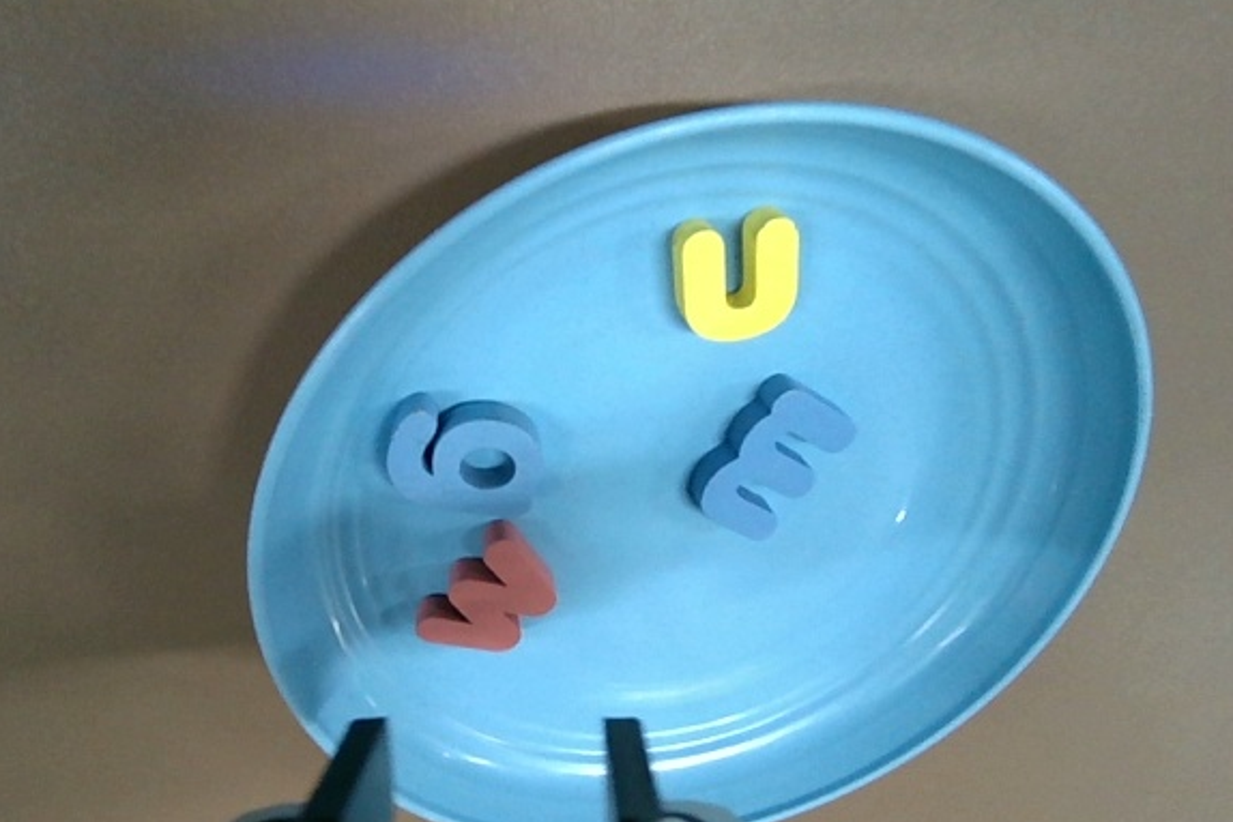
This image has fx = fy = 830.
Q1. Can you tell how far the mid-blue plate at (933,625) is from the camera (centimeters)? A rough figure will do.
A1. Around 22 centimeters

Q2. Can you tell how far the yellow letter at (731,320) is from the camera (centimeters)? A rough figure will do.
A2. Around 16 centimeters

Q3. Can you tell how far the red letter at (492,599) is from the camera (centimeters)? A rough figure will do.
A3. Around 19 centimeters

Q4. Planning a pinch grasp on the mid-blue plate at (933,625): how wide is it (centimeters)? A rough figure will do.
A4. Around 19 centimeters

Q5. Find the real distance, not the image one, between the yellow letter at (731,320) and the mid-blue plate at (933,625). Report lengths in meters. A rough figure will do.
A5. Around 0.11 meters

